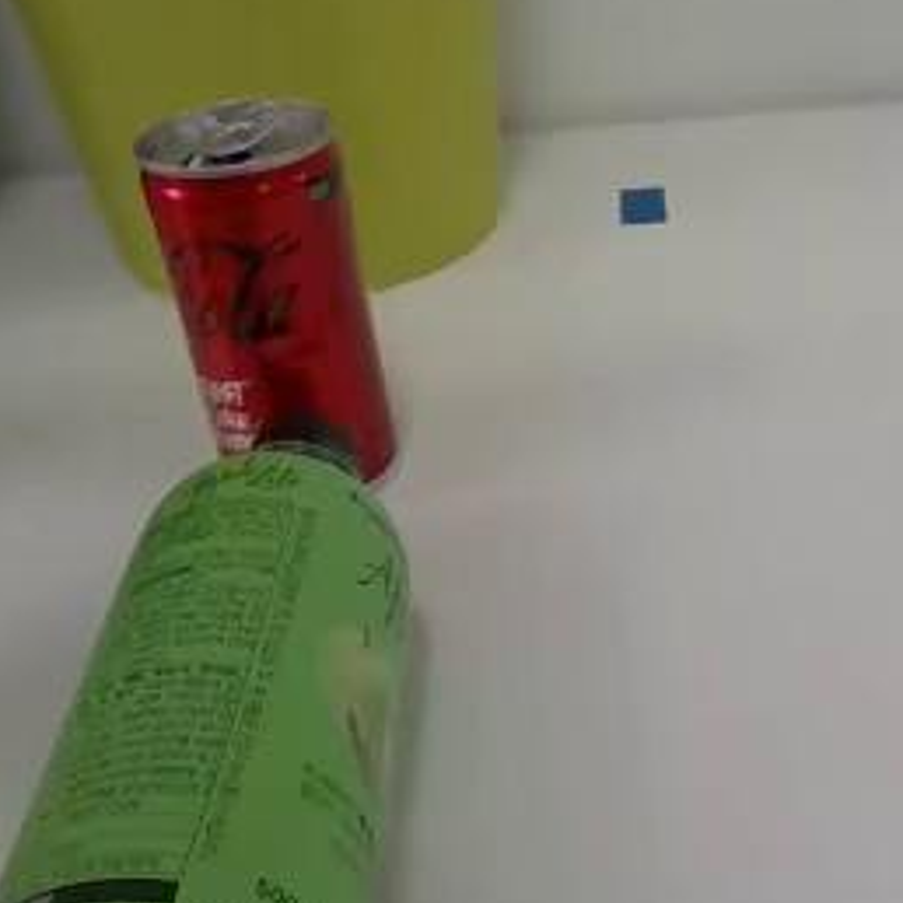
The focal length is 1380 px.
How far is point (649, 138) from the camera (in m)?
0.634
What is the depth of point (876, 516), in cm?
39.1
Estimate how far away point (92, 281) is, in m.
0.542
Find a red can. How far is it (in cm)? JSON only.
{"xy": [260, 246], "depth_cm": 35.1}
